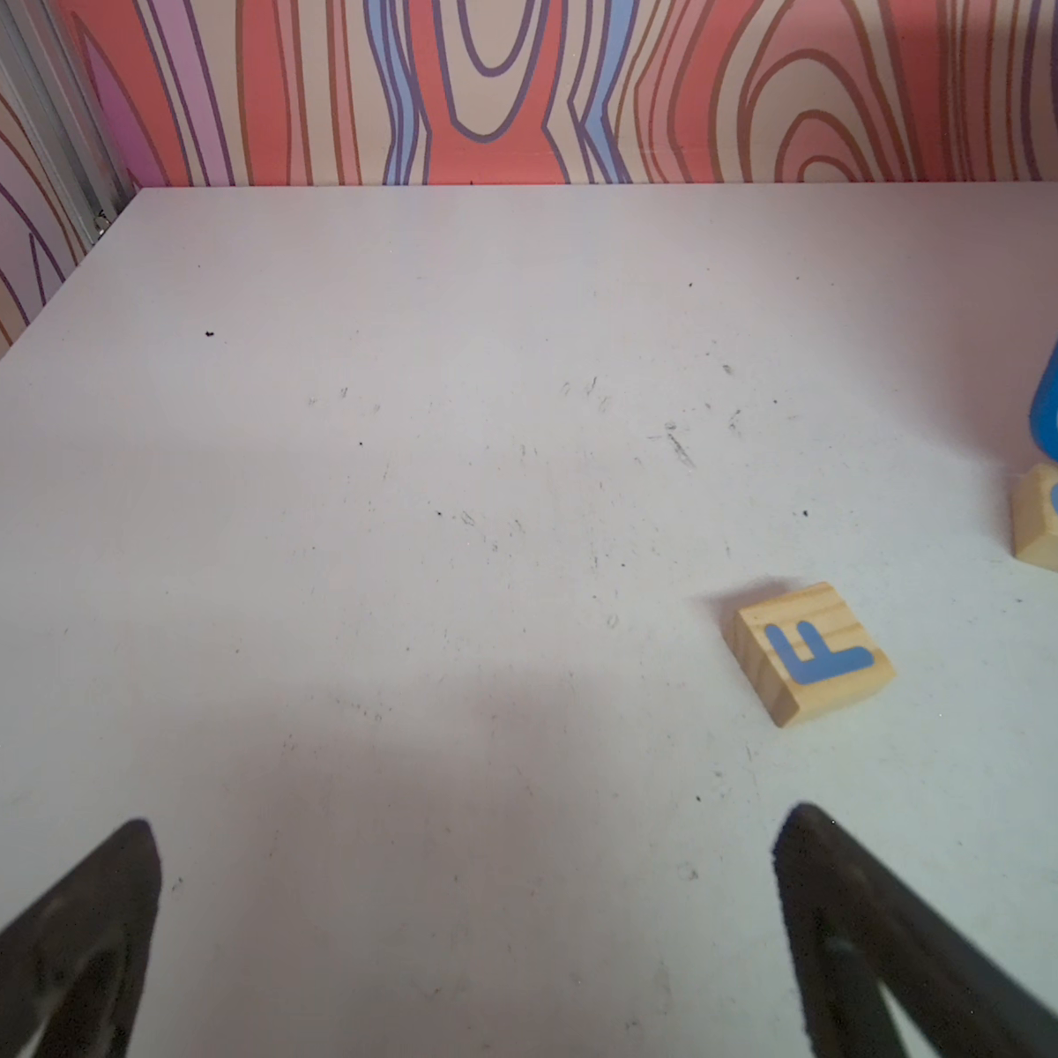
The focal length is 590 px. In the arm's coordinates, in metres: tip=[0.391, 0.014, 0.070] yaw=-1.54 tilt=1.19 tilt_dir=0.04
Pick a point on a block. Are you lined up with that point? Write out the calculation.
Block: at (815, 663)
Going straight down, the gripper lands at: (449, 925)
Error right in the picture ≈ 0.098 m
Error up in the picture ≈ 0.052 m
Picture right, in the arm's axes = (cos(yaw), sin(yaw)) = (cos(-1.54), sin(-1.54)) = (0.031, -1.000)
Picture up, in the arm's axes = (-sin(yaw), cos(yaw)) = (1.000, 0.031)
Move = error right · picture right + error up · picture up = 0.098 · (0.031, -1.000) + 0.052 · (1.000, 0.031) = (0.055, -0.096) m
Target = tip + move = (0.391, 0.014) + (0.055, -0.096) = (0.446, -0.082) m
Length of the move = √(0.055² + (-0.096)²) = 0.111 m
Lined up (within 0.02 m)? 0.111 ≥ 0.02, so no
